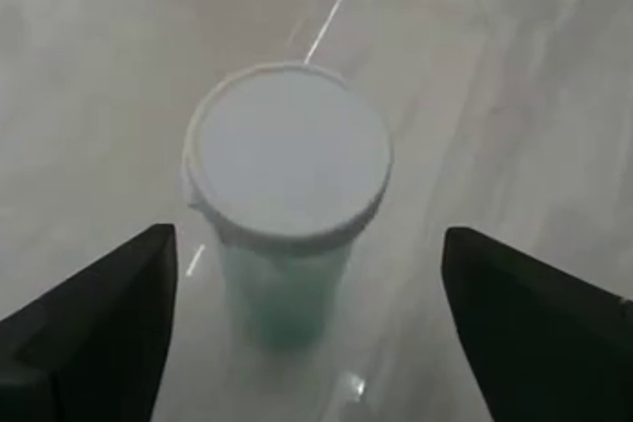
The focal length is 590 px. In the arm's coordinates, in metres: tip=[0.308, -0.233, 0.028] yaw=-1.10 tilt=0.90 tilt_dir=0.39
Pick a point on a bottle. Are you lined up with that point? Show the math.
Bottle: pixel (284, 208)
Where the gripper would land if it went straight down: (314, 249)
Offset right in the picture ≈ -0.010 m
Offset up in the picture ≈ -0.009 m (measured parallel to the ground, though from here the point appears above the landing spot)
Picture right, in the arm's axes = (cos(yaw), sin(yaw)) = (cos(-1.10), sin(-1.10)) = (0.454, -0.891)
Picture up, in the arm's axes = (-sin(yaw), cos(yaw)) = (0.891, 0.454)
Move = offset right · picture right + offset up · picture up = -0.010 · (0.454, -0.891) + (-0.009) · (0.891, 0.454) = (-0.013, 0.005) m
Target = tip + move = (0.308, -0.233) + (-0.013, 0.005) = (0.295, -0.228) m
Length of the move = √((-0.013)² + 0.005²) = 0.014 m
Lined up (within 0.02 m)? 0.014 < 0.02, so yes
